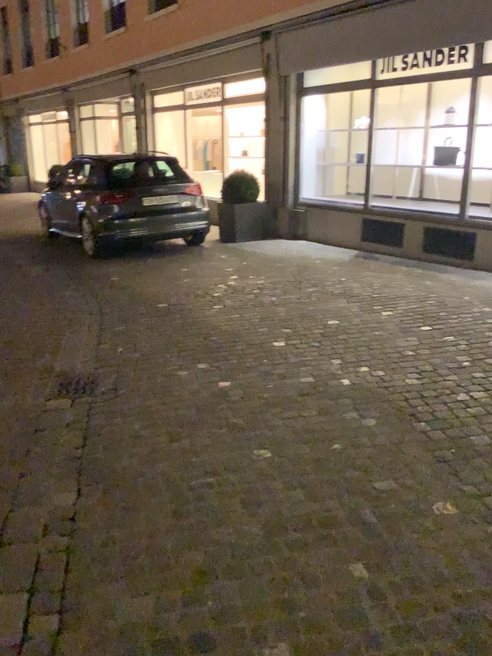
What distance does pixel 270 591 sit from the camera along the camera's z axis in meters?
2.02

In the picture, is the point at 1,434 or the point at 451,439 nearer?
the point at 451,439

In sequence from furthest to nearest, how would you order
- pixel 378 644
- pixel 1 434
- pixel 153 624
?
pixel 1 434
pixel 153 624
pixel 378 644

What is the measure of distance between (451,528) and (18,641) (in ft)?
5.05

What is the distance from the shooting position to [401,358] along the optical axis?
4.16 metres

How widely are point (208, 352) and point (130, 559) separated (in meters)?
2.34

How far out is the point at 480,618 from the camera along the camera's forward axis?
188cm

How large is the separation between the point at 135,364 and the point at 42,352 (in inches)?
31.0

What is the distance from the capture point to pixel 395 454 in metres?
2.90

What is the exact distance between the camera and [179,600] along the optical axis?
2.00 metres

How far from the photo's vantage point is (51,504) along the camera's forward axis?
2592mm

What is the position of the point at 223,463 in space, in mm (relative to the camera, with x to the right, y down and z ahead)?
(-104, 629, 2881)

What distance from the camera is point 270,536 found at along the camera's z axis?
2.31m

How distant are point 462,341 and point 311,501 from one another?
2.37 m

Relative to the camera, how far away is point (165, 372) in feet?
13.5

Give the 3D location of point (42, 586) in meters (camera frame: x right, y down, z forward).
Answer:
(-0.68, 0.87, 2.10)

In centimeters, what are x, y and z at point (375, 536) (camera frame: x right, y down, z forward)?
(48, 77, 230)

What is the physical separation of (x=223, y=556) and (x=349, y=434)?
3.70 ft

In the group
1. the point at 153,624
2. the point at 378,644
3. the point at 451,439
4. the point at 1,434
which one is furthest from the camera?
the point at 1,434

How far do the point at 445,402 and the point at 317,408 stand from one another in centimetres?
72

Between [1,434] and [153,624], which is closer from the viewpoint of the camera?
[153,624]

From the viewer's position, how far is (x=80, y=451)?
3.05 m
